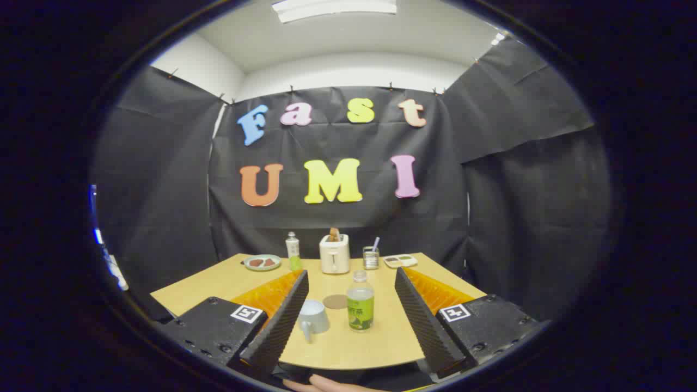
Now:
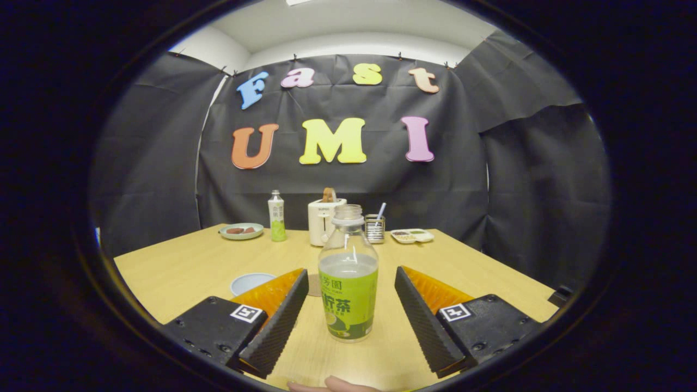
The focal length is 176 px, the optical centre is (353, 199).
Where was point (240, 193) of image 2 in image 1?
[254, 228]
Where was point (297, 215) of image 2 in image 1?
[307, 247]
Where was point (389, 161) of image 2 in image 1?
[381, 199]
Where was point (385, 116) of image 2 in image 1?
[377, 155]
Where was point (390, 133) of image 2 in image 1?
[382, 172]
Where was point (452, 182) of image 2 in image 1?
[435, 211]
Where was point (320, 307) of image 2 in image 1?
[340, 315]
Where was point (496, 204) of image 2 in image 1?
[476, 227]
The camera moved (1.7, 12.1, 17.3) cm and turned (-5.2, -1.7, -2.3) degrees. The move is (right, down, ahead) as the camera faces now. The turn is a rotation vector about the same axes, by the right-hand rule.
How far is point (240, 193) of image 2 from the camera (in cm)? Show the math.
In image 1: (254, 228)
Lens distortion: too large to triangulate
Estimated depth: about 80.8 cm
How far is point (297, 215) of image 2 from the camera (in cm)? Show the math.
In image 1: (307, 247)
Lens distortion: too large to triangulate
Estimated depth: about 81.5 cm
